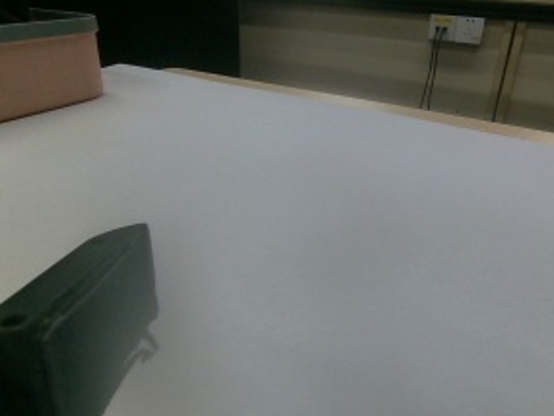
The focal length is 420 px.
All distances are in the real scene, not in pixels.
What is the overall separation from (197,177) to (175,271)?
0.379ft

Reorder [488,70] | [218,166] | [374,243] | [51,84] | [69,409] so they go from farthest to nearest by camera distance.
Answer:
[488,70], [51,84], [218,166], [374,243], [69,409]

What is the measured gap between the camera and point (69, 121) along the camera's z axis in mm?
458

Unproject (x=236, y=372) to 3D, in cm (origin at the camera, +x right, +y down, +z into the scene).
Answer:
(-1.6, 6.8, 17.6)

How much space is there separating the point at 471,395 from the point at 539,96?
4.806 feet

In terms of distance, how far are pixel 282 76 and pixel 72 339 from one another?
1.76m

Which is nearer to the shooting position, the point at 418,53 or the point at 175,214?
the point at 175,214

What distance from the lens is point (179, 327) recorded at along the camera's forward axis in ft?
0.66

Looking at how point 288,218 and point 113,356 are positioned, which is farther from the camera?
point 288,218

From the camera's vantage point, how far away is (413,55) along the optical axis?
4.728 feet

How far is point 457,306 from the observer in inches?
7.96

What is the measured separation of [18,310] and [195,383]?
0.12 meters

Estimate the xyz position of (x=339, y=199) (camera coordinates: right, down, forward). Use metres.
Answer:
(0.045, -0.006, 0.301)

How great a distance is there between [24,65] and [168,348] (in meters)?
0.39

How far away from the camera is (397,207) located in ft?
0.95

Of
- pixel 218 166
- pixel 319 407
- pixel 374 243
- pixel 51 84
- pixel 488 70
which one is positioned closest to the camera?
pixel 319 407

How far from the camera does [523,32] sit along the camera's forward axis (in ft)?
4.13

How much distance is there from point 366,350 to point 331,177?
172mm

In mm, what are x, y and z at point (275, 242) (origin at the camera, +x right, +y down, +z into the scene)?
(0, 21, 257)

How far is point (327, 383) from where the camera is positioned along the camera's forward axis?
0.552 ft

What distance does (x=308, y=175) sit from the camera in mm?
336

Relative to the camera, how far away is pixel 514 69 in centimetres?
131.4

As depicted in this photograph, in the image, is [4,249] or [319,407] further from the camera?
[4,249]
